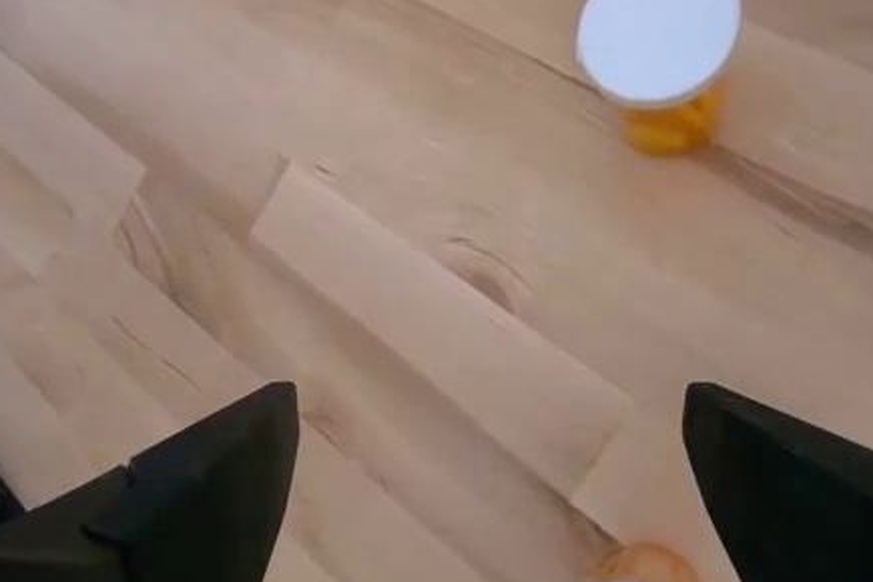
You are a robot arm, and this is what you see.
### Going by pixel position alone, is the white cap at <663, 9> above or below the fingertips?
above

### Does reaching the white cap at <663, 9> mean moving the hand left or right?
right

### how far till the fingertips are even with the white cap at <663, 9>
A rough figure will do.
106 mm

